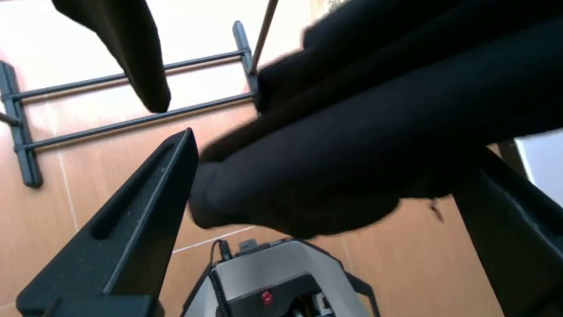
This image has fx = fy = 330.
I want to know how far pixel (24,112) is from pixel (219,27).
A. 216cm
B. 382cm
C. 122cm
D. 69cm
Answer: D
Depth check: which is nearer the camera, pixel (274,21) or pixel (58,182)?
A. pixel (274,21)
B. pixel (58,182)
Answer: B
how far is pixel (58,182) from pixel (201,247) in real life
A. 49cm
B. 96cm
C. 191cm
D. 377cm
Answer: A
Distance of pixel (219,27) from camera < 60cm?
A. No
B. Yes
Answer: A
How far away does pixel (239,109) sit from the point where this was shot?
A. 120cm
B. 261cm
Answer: A
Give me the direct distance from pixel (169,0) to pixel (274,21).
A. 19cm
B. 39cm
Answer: B
